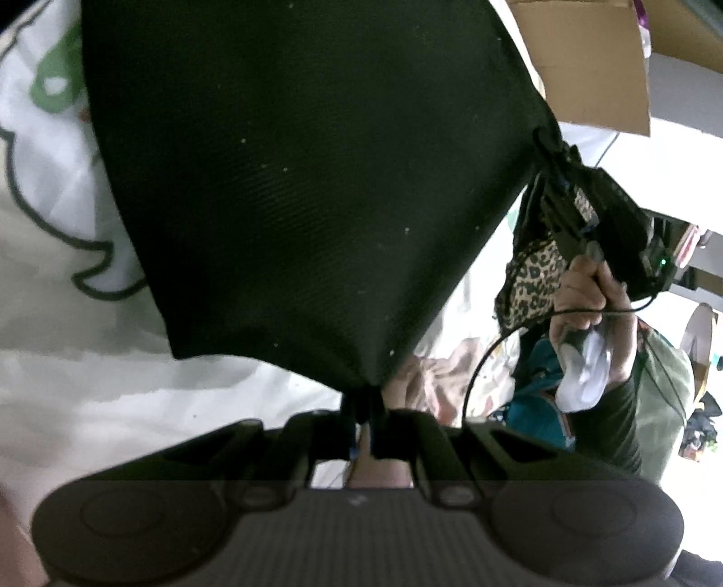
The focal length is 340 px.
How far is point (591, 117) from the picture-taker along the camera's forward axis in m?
0.407

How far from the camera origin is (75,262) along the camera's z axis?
0.289 feet

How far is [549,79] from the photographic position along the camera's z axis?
1.296ft

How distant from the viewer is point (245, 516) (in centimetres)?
5.3

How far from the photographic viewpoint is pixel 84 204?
8.5 centimetres

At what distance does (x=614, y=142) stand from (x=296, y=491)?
0.764m

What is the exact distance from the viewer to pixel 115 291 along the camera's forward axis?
0.104m

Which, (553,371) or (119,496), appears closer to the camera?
(119,496)

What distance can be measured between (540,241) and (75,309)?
20.62 inches

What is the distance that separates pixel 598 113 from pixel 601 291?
410mm

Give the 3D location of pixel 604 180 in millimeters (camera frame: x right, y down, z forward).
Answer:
(237, -132, 234)

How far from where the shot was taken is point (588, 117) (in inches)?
16.20

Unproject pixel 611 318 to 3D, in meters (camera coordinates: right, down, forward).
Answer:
(0.251, 0.001, 0.260)

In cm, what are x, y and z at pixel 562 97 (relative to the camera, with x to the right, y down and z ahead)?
(36.5, -39.3, 41.2)

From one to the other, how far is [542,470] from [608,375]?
0.309 metres

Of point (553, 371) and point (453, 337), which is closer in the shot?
point (453, 337)

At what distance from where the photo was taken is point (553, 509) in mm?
50

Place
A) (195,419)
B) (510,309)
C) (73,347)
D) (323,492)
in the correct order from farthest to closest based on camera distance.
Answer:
(510,309) → (195,419) → (73,347) → (323,492)

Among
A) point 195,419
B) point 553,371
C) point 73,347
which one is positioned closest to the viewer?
point 73,347

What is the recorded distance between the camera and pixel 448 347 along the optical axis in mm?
359

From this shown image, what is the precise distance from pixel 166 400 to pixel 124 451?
0.117ft

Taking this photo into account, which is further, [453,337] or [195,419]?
[453,337]

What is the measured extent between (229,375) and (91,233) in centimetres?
9.6
